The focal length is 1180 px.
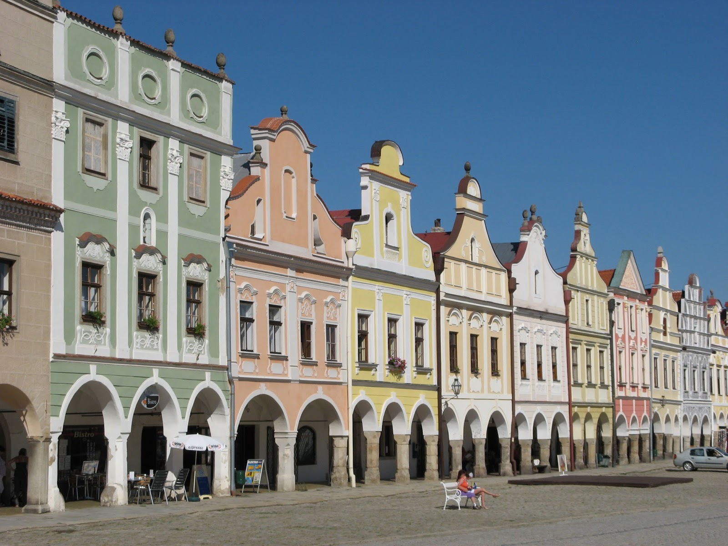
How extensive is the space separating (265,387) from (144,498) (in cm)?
671

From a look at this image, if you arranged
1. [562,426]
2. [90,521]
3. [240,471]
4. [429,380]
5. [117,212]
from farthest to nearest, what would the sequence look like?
[562,426], [429,380], [240,471], [117,212], [90,521]

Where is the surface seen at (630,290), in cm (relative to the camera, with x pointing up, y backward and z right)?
(-101, -7000, 1579)

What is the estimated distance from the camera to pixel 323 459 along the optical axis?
1753 inches

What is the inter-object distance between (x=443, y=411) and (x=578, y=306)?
16.5 meters

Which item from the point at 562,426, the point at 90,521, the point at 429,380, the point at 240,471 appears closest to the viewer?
the point at 90,521

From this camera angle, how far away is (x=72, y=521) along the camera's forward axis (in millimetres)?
26797

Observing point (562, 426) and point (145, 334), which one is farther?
point (562, 426)

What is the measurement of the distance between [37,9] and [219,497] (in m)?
14.8

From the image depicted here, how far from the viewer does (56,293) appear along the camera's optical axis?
29.5 meters

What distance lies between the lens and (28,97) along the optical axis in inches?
1148

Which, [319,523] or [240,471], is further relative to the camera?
[240,471]

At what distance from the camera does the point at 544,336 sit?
188 ft

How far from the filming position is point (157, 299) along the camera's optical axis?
109 feet

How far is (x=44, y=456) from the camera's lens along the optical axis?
28781mm

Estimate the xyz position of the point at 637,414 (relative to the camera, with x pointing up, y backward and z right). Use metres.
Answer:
(-8.25, -69.12, 15.96)

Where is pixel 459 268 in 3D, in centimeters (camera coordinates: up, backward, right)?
(20, -5019, 404)

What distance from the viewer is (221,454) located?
3534 cm

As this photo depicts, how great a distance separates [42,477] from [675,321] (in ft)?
191

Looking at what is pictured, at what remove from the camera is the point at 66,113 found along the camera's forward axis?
30266mm

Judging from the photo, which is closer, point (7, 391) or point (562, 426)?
point (7, 391)

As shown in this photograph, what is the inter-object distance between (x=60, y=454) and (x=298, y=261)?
10.6m

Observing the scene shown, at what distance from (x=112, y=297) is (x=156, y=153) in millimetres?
4630
